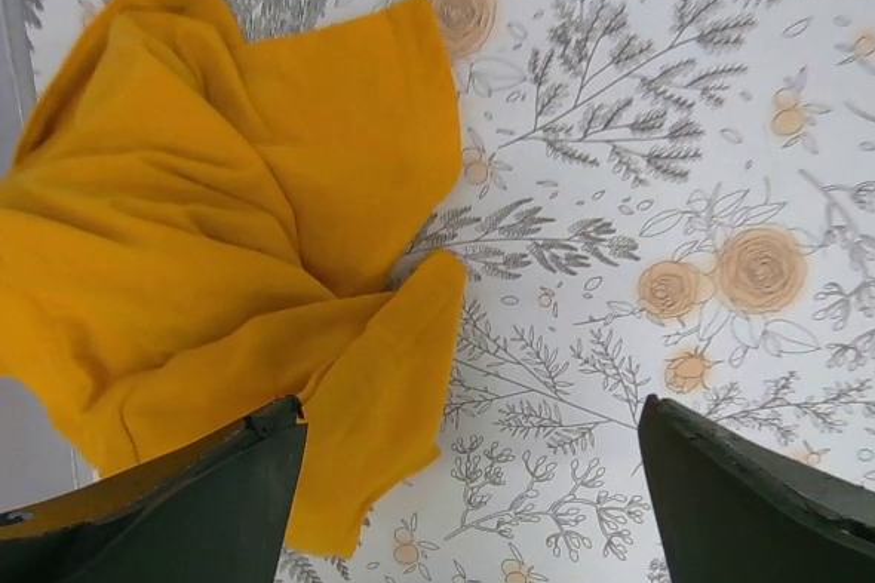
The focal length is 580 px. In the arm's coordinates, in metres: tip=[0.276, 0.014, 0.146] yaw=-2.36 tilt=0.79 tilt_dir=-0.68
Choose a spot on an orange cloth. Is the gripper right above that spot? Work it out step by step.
Orange cloth: pixel (215, 195)
Spot straight below the gripper: (505, 351)
Offset right in the picture ≈ -0.117 m
Offset up in the picture ≈ 0.070 m
Picture right, in the arm's axes = (cos(yaw), sin(yaw)) = (cos(-2.36), sin(-2.36)) = (-0.710, -0.704)
Picture up, in the arm's axes = (-sin(yaw), cos(yaw)) = (0.704, -0.710)
Move = offset right × picture right + offset up × picture up = -0.117 × (-0.710, -0.704) + 0.070 × (0.704, -0.710) = (0.132, 0.033) m
Goal = tip + move = (0.276, 0.014) + (0.132, 0.033) = (0.408, 0.047) m
Length of the move = √(0.132² + 0.033²) = 0.136 m
Lined up (within 0.02 m)? 0.136 ≥ 0.02, so no
